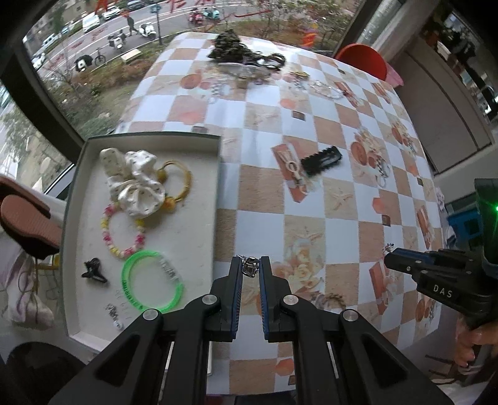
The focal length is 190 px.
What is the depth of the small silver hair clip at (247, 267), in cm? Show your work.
Actual span ≈ 1.4 cm
Edges: (246, 276), (249, 256)
Apparent span = sqrt((249 - 246)^2 + (276 - 256)^2) = 20 px
Distance = focal length * actual span / apparent span = 190 * 1.4 / 20 = 13.3 cm
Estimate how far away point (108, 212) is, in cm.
20.1
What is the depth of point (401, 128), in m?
0.381
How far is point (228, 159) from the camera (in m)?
0.263
